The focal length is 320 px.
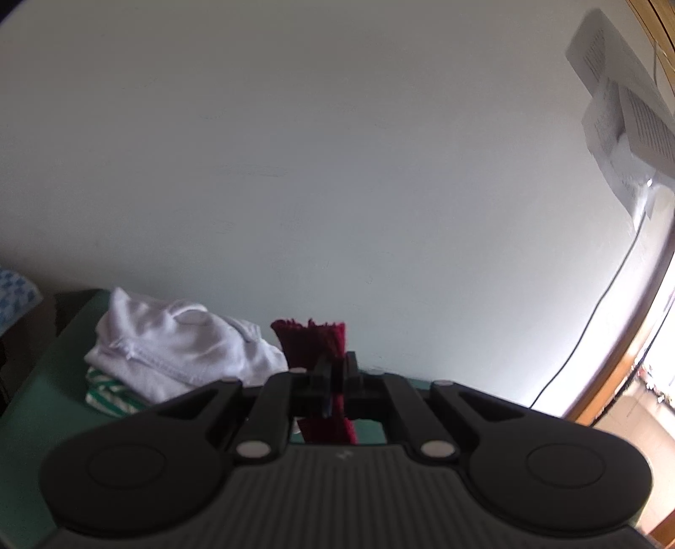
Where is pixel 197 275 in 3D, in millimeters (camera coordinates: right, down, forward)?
(-235, -14, 485)

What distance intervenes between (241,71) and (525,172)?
550mm

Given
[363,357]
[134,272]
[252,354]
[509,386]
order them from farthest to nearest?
[509,386], [363,357], [134,272], [252,354]

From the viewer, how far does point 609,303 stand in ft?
2.626

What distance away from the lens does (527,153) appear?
1.709 ft

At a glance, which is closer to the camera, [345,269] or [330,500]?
[330,500]

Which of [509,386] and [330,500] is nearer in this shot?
[330,500]

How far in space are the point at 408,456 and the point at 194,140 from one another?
480mm

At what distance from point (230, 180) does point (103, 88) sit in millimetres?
273

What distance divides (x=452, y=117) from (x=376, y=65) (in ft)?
0.517

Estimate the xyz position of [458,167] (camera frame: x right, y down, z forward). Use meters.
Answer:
(0.208, -0.205, 0.510)

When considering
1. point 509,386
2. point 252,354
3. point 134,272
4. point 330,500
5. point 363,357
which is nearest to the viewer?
point 330,500

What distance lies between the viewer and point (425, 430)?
0.070 m

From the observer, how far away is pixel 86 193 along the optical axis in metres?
0.372

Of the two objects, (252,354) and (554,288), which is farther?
(554,288)

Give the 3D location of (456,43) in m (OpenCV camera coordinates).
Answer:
(0.198, -0.411, 0.403)

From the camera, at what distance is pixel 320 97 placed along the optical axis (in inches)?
16.39

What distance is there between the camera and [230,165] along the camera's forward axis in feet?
1.416

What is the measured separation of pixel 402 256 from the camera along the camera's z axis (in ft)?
1.838

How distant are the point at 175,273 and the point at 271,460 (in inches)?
19.25

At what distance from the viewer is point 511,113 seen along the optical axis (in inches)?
18.81

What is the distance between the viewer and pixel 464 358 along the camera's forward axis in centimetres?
69.9

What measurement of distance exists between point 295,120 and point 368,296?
0.327 m
